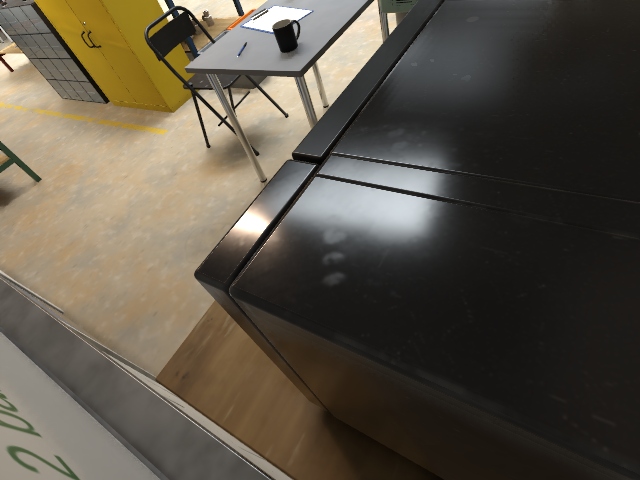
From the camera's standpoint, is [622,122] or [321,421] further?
[321,421]

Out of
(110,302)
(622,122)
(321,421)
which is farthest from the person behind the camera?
(110,302)

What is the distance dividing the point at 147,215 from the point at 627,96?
95.18 inches

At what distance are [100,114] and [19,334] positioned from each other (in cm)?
379.9

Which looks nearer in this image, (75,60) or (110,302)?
(110,302)

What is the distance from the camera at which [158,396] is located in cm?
31.1

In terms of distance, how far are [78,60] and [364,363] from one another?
13.826 feet

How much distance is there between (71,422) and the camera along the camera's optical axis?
24.5cm

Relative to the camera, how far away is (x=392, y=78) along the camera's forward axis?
301 millimetres

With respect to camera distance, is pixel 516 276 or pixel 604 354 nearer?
pixel 604 354

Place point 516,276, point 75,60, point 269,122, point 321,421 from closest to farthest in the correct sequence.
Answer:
point 516,276, point 321,421, point 269,122, point 75,60

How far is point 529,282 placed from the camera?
163 millimetres

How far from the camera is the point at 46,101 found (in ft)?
13.676

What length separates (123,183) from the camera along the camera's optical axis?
2.606 m

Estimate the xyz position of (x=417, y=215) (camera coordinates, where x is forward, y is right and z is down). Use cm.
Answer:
(20.4, 5.4, -1.3)

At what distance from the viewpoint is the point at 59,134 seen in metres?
3.468

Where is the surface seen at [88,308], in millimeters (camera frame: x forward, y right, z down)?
(1911, -1192, 353)

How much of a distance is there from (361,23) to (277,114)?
135.6cm

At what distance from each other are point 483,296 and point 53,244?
2816 mm

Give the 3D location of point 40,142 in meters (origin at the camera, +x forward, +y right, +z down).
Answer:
(3.466, -2.610, -0.911)

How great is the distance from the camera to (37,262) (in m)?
2.281

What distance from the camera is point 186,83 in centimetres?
216.7

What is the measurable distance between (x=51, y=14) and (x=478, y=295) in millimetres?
3921
